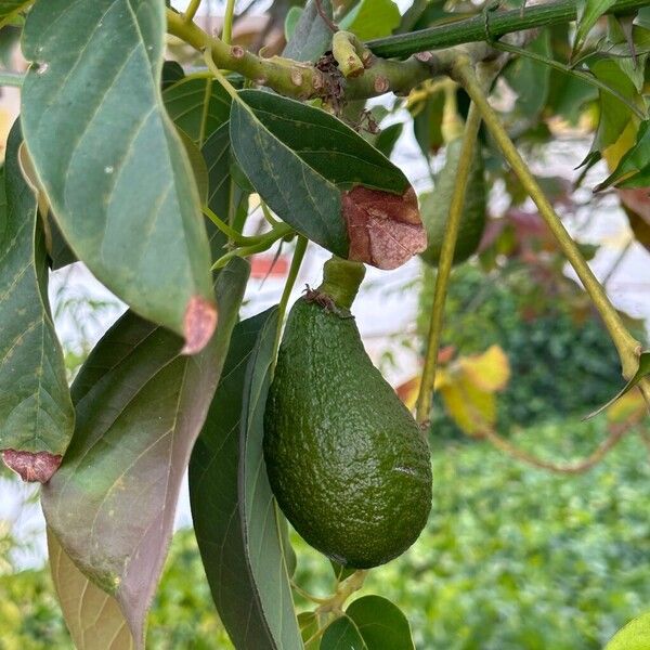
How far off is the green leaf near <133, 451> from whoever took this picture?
Estimated at 0.503 m.
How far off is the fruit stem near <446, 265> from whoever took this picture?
Estimated at 0.621 m.
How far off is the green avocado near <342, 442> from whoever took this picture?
Estimated at 0.541 m.
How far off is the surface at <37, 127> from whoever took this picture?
Estimated at 0.428 m.
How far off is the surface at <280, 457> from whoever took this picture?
Estimated at 0.544 m.
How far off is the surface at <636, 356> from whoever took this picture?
Estimated at 0.516 m.
